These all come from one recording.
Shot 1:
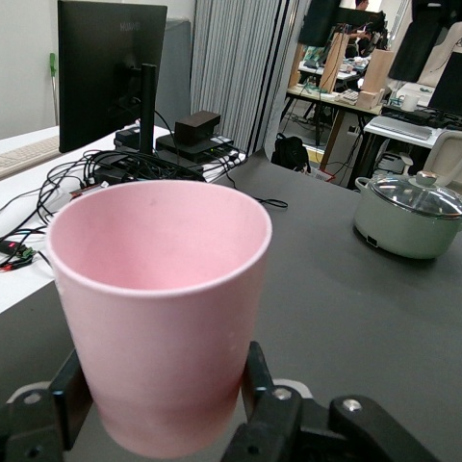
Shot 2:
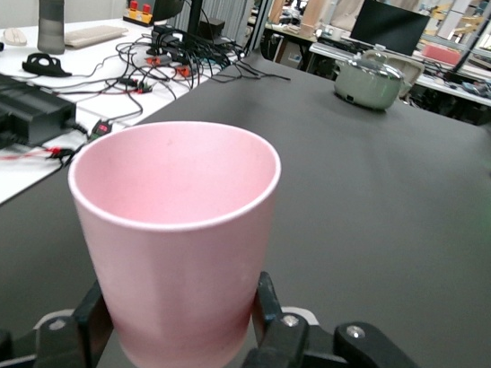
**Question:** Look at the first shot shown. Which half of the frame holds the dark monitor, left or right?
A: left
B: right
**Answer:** A

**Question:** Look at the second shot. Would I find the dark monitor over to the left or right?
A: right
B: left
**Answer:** A

